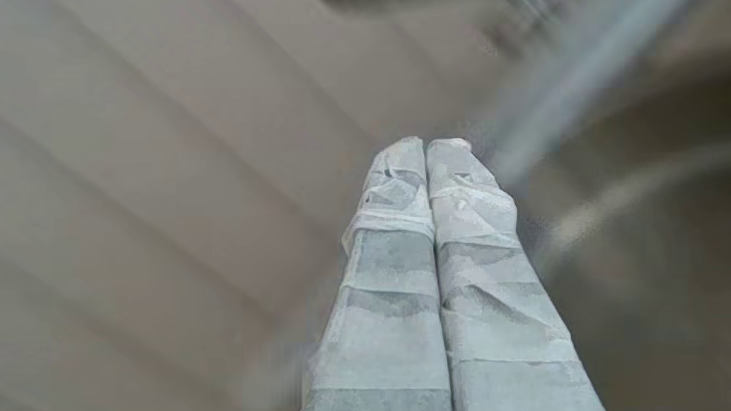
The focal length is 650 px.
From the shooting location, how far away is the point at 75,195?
413 mm

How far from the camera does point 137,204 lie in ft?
1.413

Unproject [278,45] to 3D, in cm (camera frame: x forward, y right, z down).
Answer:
(43.3, -5.8, -10.7)

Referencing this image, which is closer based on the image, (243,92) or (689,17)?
(243,92)

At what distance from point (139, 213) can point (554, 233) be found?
28.4cm

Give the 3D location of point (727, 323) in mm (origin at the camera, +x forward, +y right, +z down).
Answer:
(374, 211, 69)

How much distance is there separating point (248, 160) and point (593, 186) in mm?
238

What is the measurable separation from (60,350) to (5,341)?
34 millimetres

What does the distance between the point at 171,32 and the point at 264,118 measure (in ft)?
0.272

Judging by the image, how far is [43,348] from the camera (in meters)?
0.437

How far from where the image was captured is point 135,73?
40.3cm

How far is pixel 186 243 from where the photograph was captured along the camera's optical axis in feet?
1.492

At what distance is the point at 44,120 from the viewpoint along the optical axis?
0.391m

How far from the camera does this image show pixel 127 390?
0.473 m

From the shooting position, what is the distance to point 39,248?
414mm

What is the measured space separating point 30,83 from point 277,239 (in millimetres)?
193

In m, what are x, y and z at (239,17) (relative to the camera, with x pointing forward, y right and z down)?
(0.417, -0.081, -0.121)

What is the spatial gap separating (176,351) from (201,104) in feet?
0.606

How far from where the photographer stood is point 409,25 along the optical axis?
1.534 feet
